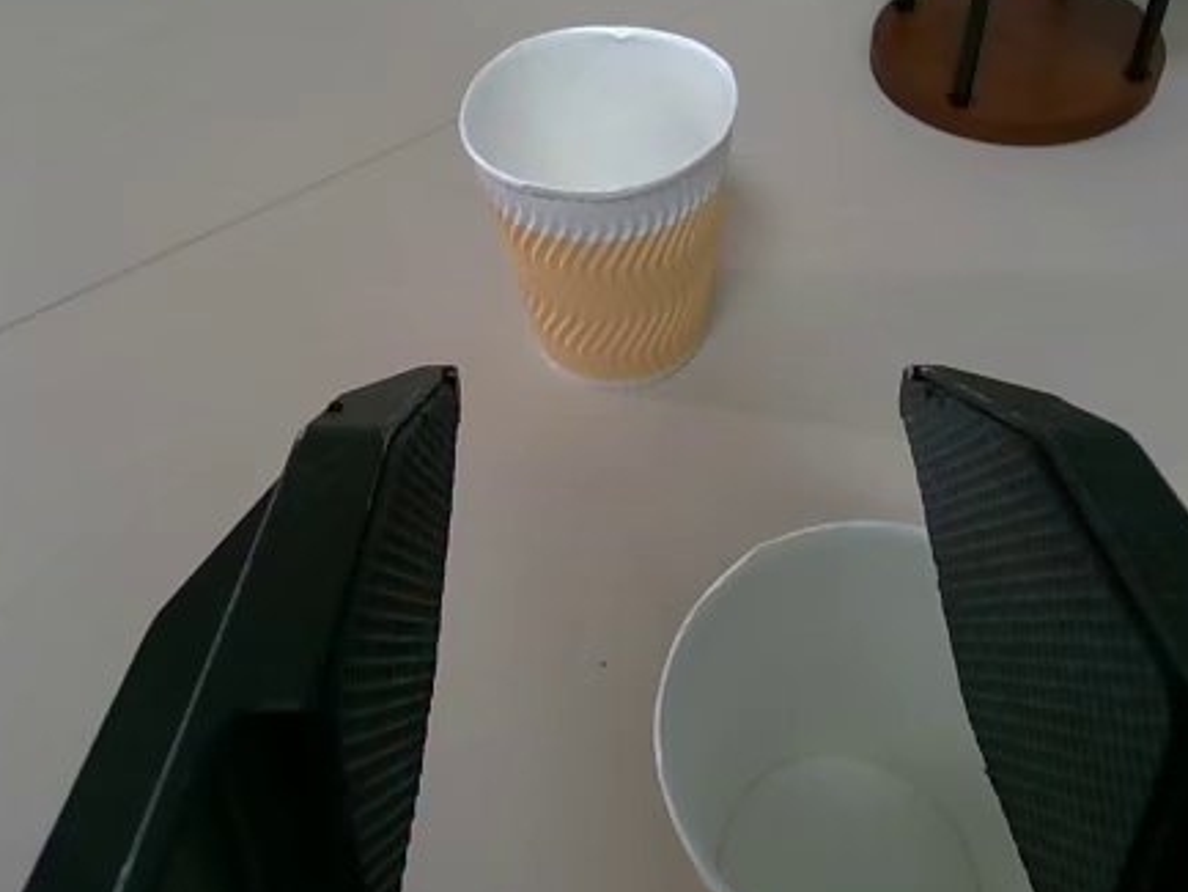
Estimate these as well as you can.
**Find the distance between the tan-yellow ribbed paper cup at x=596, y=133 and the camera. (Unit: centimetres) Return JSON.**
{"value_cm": 31.7}

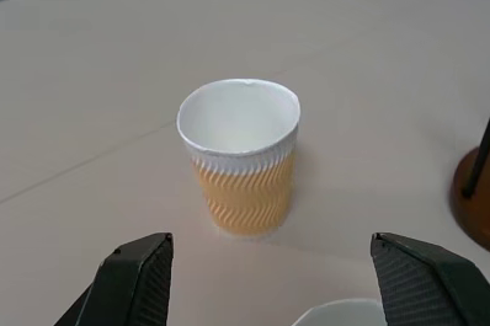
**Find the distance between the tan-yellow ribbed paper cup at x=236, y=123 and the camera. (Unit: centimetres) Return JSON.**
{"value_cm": 31.6}

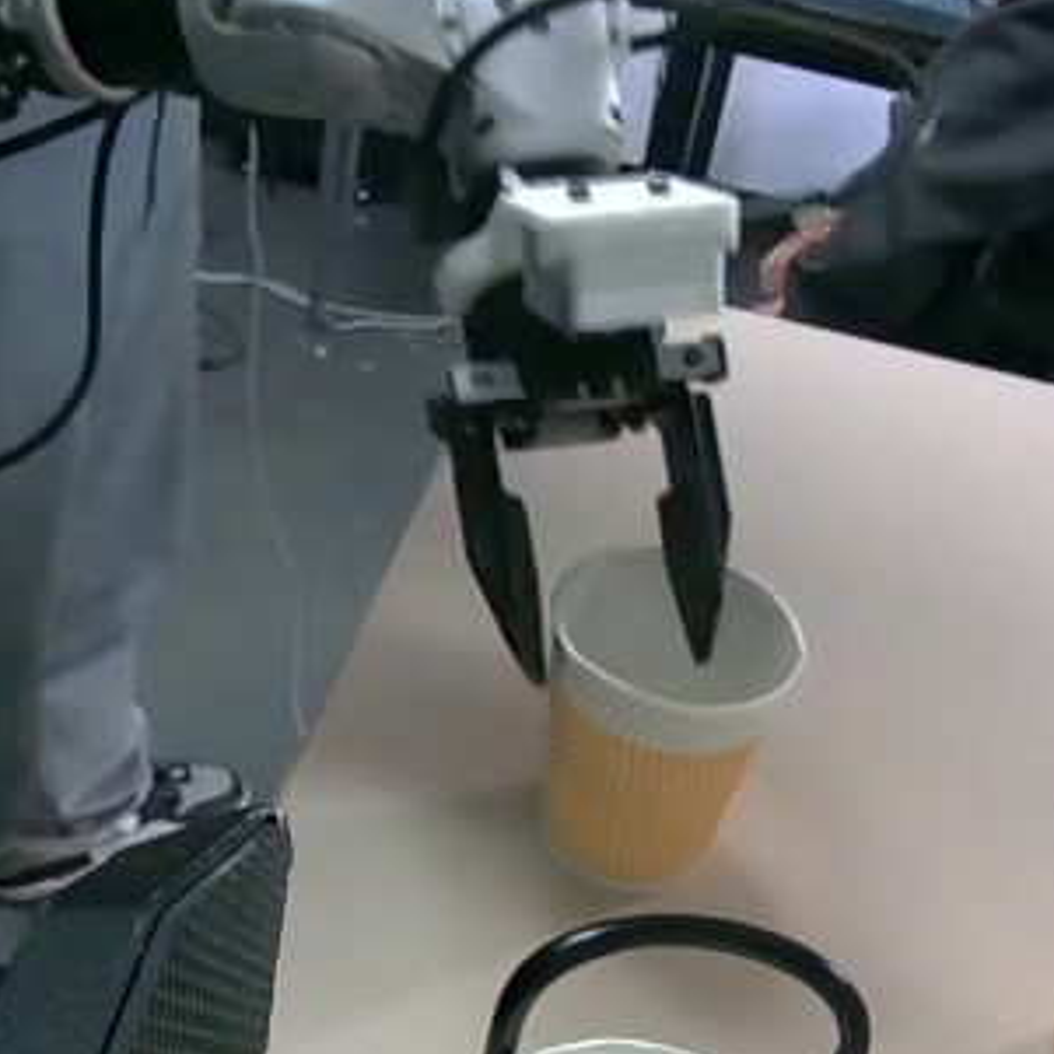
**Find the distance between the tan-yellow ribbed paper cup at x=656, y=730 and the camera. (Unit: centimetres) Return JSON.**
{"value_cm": 36.7}

